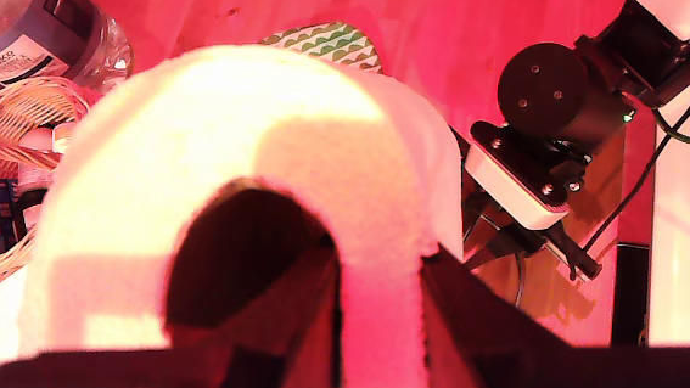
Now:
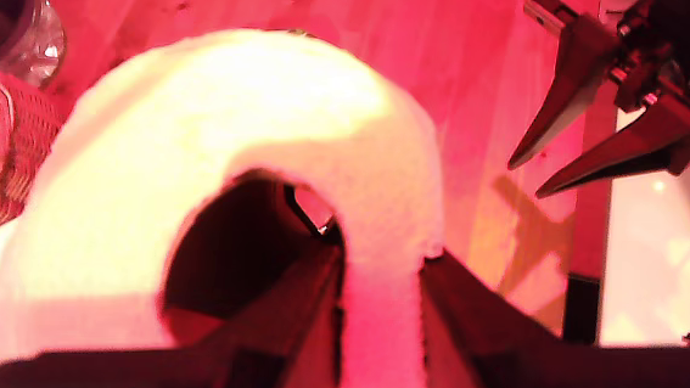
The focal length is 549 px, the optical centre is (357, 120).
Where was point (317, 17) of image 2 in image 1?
[355, 9]
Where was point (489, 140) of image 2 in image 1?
hidden
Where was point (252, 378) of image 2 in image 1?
on the gripper
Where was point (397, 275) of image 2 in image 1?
moved
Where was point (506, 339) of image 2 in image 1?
on the gripper
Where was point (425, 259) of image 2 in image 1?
on the gripper
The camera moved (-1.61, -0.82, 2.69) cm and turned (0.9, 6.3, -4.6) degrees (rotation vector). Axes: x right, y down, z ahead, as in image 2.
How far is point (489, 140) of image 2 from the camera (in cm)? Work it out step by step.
Same point in image 1: hidden, so can't triangulate
Estimated depth ~ 52.9 cm
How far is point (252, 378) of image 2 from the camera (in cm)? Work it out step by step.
Same point in image 1: it moves with the camera, so can't triangulate
Estimated depth ~ 6.4 cm
